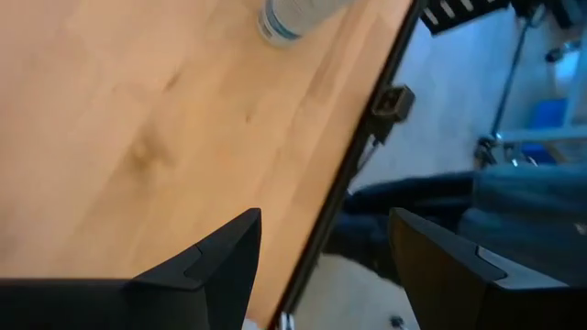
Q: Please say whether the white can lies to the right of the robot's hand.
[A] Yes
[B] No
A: [B]
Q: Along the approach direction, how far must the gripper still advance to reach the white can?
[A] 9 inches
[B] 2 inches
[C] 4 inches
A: [A]
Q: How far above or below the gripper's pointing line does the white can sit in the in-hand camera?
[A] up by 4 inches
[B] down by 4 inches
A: [A]
